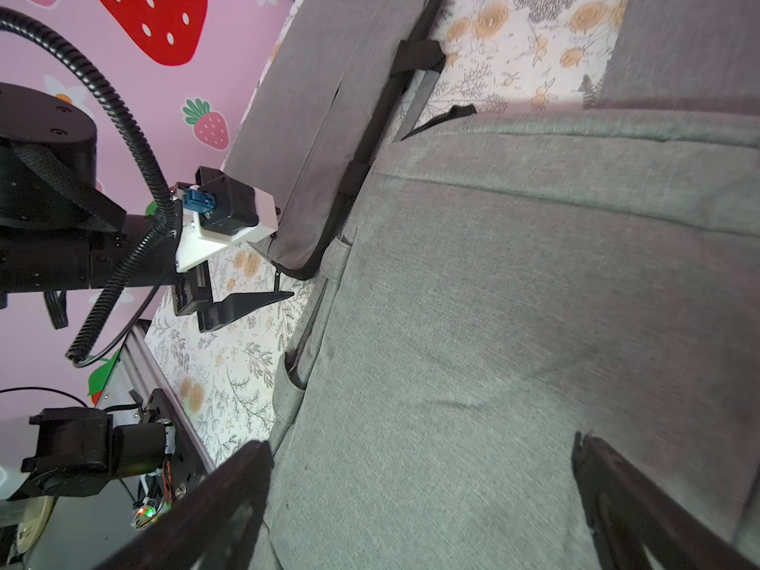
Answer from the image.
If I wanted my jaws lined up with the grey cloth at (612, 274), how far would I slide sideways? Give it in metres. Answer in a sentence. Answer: The TCP must translate sideways to align with the grey cloth at (612, 274), by 0.095 m to the right.
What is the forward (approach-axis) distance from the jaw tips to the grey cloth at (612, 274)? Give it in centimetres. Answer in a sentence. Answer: The forward offset of the grey cloth at (612, 274) from the gripper's fingertips along the tool axis is 8.4 cm.
